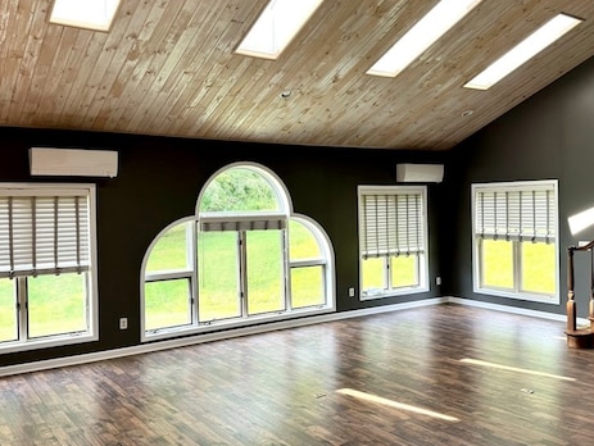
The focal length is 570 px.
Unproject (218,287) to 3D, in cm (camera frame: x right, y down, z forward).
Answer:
(-101, 83, 735)

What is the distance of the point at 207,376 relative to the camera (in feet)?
18.6

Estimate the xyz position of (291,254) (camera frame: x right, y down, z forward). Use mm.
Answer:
(-71, 443, 8024)

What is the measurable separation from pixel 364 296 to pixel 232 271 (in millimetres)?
2254

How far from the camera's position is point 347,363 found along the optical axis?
602 centimetres

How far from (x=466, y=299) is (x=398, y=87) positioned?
409 cm

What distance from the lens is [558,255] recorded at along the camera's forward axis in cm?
772

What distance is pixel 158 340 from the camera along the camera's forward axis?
6.80 metres

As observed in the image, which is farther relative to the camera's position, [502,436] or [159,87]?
[159,87]

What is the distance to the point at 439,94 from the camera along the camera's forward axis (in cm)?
709

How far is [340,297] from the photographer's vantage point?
27.4 feet

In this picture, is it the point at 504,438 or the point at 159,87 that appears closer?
the point at 504,438

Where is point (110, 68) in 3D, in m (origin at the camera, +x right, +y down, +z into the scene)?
(-1.69, -1.41, 5.14)

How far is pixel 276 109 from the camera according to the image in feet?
21.6

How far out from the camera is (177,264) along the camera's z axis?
7.06 meters

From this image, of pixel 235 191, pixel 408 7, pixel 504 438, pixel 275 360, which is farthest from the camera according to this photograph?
pixel 235 191

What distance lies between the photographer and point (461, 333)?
7213 millimetres

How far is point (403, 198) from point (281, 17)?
441 cm

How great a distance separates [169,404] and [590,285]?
16.9 feet

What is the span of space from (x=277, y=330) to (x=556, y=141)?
459cm

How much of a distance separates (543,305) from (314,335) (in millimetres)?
3330

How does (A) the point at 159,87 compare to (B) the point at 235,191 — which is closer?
(A) the point at 159,87

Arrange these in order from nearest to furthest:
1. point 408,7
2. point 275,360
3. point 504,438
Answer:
point 504,438, point 408,7, point 275,360
